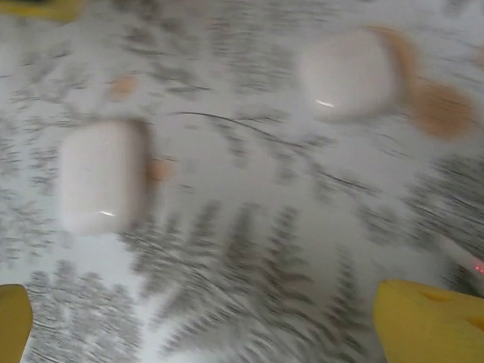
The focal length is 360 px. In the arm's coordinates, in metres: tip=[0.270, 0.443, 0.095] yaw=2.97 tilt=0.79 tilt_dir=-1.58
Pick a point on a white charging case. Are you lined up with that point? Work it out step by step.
White charging case: at (101, 184)
Going straight down, the gripper lands at: (230, 294)
Error right in the picture ≈ -0.066 m
Error up in the picture ≈ 0.057 m
Picture right, in the arm's axes = (cos(yaw), sin(yaw)) = (cos(2.97), sin(2.97)) = (-0.985, 0.171)
Picture up, in the arm's axes = (-sin(yaw), cos(yaw)) = (-0.171, -0.985)
Move = error right * picture right + error up * picture up = -0.066 * (-0.985, 0.171) + 0.057 * (-0.171, -0.985) = (0.055, -0.067) m
New position = tip + move = (0.270, 0.443) + (0.055, -0.067) = (0.325, 0.376) m
Length of the move = sqrt(0.055^2 + (-0.067)^2) = 0.087 m
Lined up (within 0.02 m)? 0.087 >= 0.02, so no
